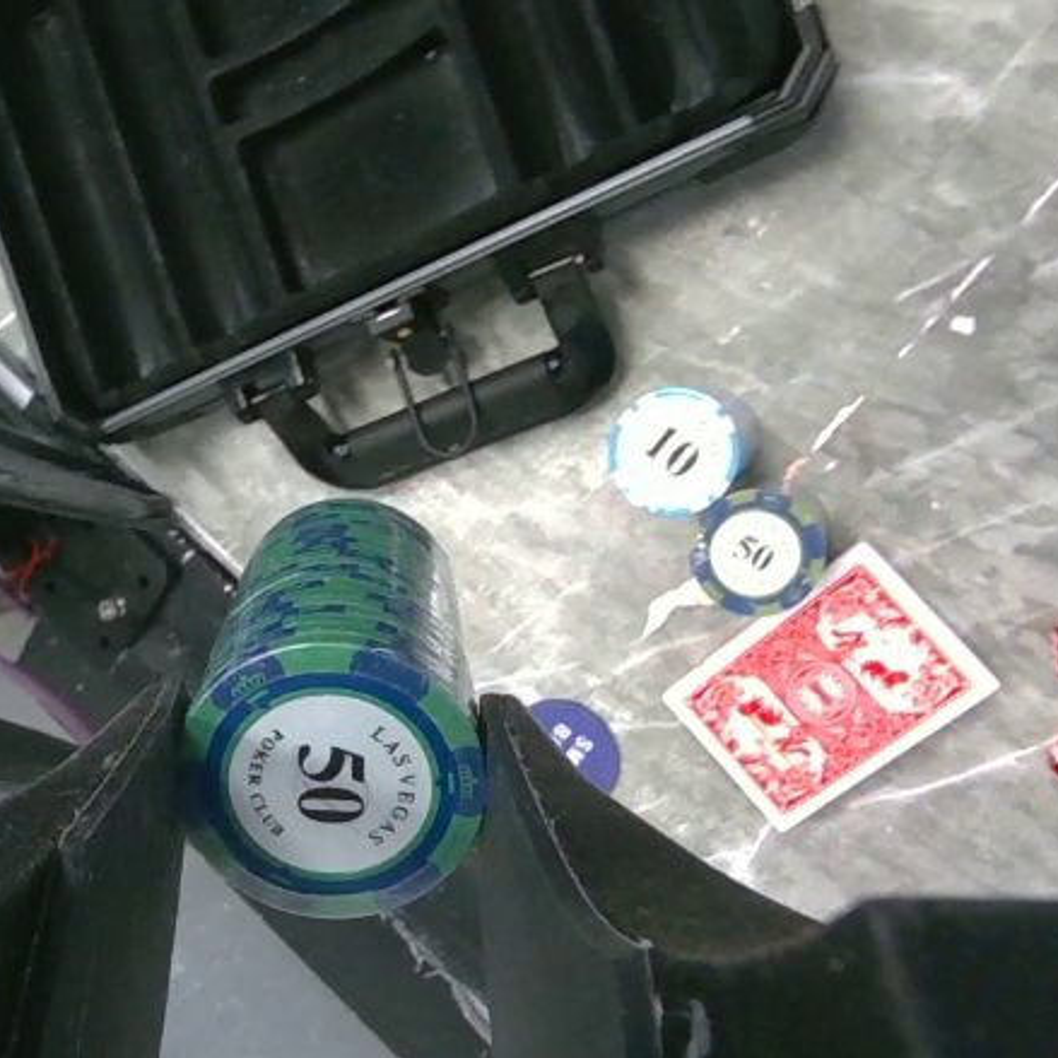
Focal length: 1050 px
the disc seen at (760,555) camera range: 13 in
